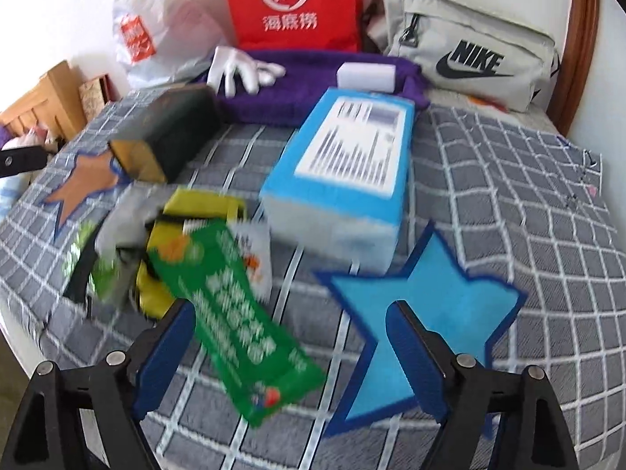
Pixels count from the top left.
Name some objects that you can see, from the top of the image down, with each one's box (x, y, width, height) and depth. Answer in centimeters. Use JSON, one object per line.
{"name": "white glove", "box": [207, 46, 79, 52], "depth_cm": 38.1}
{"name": "purple cloth", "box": [218, 50, 212, 77], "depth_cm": 28.7}
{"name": "small white box", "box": [337, 62, 59, 31], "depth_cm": 33.2}
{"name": "black cardboard box", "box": [109, 85, 113, 98], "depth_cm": 23.2}
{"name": "blue and white box", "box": [260, 88, 155, 185], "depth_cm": 16.3}
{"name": "brown star cutout", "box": [42, 151, 80, 81], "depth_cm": 30.7}
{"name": "green snack packet", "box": [149, 221, 175, 206], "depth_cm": 14.7}
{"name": "blue star cutout", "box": [316, 222, 211, 214], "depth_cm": 15.1}

